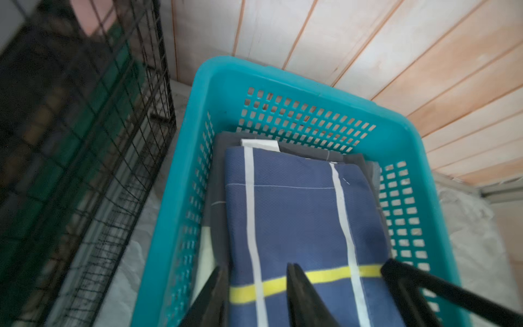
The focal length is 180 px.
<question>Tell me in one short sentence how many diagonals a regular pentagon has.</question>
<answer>A regular pentagon has five diagonals.</answer>
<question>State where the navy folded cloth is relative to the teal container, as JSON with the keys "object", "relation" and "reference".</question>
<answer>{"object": "navy folded cloth", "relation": "in", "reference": "teal container"}</answer>
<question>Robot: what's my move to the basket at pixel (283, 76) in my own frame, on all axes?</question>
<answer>2.3cm to the right, 8.1cm up, 12.2cm forward.</answer>
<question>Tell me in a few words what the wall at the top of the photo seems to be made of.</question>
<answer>Light wooden planks</answer>
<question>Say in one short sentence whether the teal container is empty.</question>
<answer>No, the teal container has folded fabric in it.</answer>
